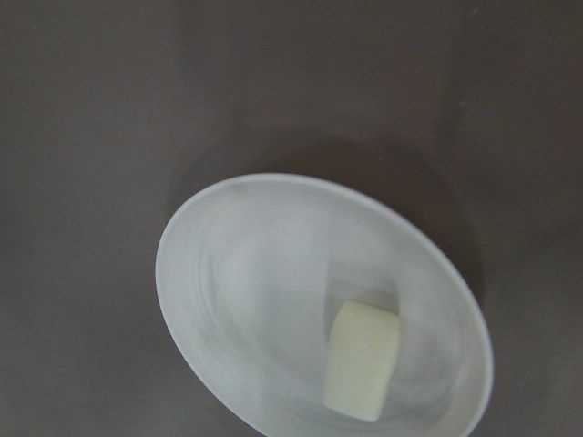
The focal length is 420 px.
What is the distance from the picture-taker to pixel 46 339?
1.340ft

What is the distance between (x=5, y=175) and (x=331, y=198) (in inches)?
10.61

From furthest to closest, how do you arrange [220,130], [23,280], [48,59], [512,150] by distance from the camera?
[23,280] → [48,59] → [220,130] → [512,150]

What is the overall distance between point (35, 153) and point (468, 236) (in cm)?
28.5

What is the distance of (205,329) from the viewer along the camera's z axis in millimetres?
275

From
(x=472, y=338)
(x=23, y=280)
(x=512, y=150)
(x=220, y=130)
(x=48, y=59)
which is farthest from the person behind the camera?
(x=23, y=280)

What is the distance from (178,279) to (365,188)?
130mm

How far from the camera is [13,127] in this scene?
0.957ft

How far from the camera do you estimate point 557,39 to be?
14.7 centimetres

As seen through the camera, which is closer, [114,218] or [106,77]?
[106,77]

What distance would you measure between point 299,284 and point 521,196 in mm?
121

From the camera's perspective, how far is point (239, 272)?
0.835 ft

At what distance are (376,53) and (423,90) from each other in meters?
0.03

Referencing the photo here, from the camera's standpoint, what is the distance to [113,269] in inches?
12.39

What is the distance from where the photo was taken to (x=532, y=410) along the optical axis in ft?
0.72

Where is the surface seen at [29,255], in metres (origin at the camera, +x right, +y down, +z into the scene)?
(-0.223, 0.032, 0.356)

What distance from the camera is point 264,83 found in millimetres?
200

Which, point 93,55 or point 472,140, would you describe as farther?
point 93,55

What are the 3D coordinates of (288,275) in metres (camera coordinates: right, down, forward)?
(-0.002, 0.033, 0.240)

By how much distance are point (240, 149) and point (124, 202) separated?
0.341 feet

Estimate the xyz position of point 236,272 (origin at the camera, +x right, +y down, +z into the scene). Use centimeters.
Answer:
(-3.4, 3.4, 25.5)

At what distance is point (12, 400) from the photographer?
0.52m

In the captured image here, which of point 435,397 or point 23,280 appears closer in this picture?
point 435,397
